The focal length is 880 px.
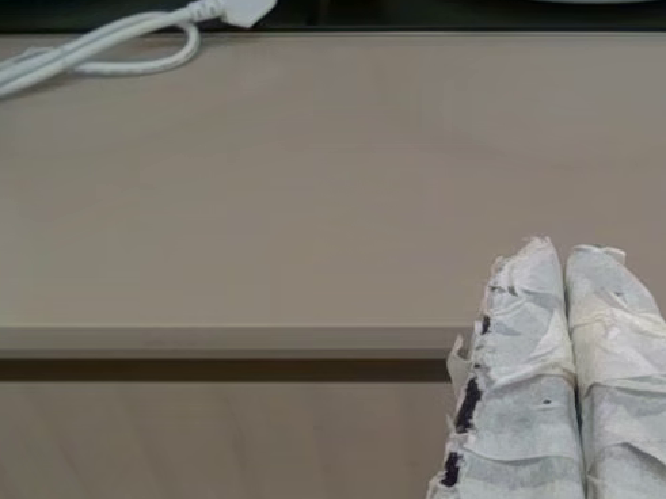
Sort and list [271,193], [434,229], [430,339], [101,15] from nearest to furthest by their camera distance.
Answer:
[430,339]
[434,229]
[271,193]
[101,15]

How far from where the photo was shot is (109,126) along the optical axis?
54.2 centimetres

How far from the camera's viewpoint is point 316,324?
15.68 inches

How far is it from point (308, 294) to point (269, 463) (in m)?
0.103

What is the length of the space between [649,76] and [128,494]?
39.0 centimetres

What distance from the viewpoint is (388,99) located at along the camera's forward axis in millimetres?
536

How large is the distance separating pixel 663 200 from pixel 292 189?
0.636ft

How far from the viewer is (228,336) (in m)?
0.407

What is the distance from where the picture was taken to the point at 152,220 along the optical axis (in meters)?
0.471

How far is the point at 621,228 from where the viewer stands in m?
0.423

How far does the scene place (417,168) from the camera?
480 mm

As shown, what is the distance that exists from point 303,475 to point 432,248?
5.48 inches

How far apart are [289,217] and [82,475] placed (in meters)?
0.179

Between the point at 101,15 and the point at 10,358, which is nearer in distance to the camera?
the point at 10,358

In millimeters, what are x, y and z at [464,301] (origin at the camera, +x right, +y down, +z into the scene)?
(61, 24, 396)

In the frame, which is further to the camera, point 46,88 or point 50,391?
point 46,88

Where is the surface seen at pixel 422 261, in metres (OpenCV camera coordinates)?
(0.044, 0.006, 0.421)

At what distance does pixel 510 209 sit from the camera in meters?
0.445

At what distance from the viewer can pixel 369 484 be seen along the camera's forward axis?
0.462m

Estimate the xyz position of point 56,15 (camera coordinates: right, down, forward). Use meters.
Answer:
(-0.181, -0.156, 0.653)

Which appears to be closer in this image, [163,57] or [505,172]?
[505,172]

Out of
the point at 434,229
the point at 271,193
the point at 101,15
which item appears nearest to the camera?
the point at 434,229

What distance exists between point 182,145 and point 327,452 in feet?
0.629
